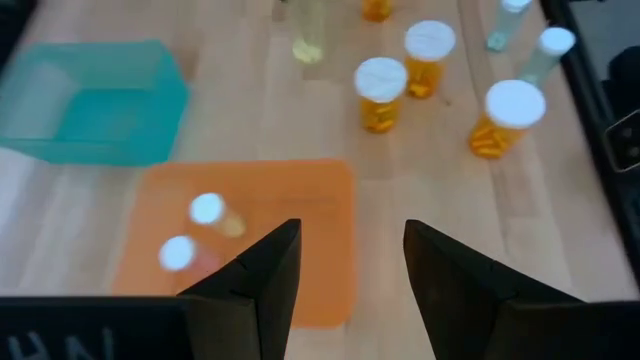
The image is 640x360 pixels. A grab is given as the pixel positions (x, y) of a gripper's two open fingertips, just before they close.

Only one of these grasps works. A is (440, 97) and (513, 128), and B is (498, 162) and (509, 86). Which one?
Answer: B

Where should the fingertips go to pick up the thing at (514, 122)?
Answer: [[468, 105], [538, 139]]

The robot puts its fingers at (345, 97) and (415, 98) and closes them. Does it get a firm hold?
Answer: Yes

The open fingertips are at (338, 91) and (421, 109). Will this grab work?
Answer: Yes

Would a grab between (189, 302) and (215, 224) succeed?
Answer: No

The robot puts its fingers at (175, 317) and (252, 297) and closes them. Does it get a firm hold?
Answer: No

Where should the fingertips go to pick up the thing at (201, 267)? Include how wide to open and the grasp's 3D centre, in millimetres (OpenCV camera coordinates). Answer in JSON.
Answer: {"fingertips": [[168, 236], [222, 285]], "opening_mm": 71, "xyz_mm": [-111, 66, 278]}

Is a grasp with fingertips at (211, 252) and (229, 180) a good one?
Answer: No

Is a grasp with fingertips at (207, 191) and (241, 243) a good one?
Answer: Yes

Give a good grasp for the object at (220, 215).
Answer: [[197, 229], [244, 207]]

